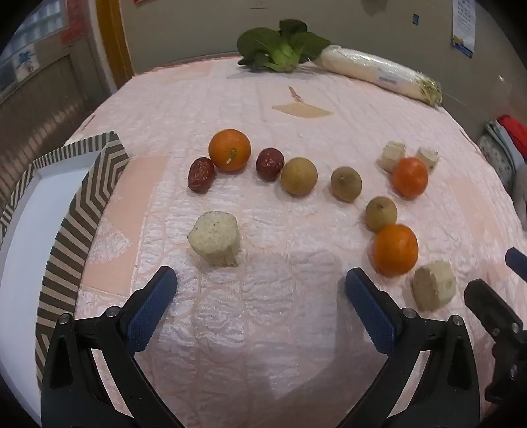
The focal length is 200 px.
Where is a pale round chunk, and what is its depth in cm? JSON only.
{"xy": [214, 235], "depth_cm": 10.3}
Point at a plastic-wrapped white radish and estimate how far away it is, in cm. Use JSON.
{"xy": [392, 76], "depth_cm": 26.9}
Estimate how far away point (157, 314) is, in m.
0.082
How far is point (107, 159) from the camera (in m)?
0.137
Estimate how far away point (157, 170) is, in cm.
16.4
